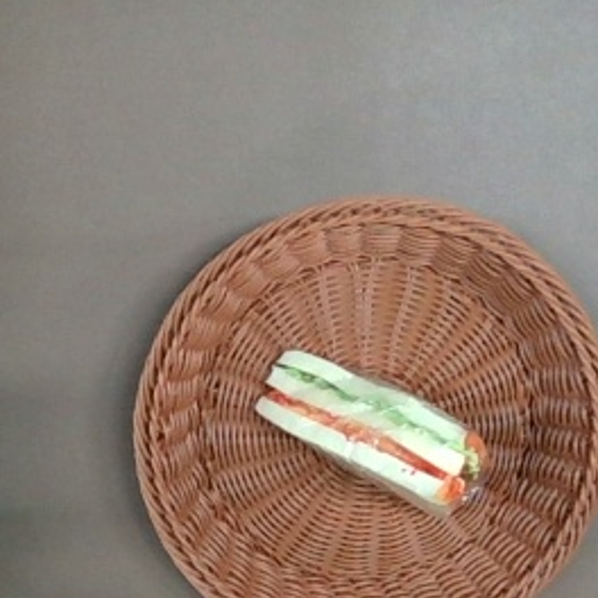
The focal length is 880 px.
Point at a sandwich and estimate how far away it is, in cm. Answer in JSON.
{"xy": [365, 426], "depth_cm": 50.5}
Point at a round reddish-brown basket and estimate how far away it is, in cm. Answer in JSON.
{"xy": [223, 522], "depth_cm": 59.5}
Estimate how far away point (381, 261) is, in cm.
55.6
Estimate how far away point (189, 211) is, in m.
0.57
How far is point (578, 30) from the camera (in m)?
0.53
